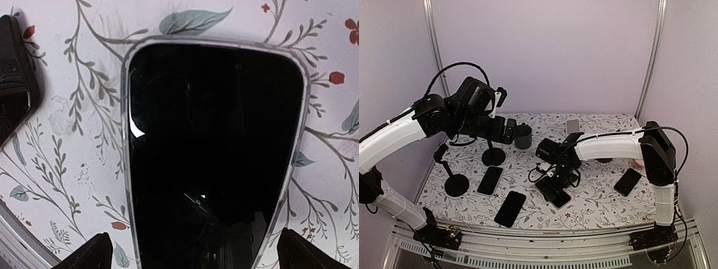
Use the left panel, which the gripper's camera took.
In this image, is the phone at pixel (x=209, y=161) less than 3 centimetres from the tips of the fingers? no
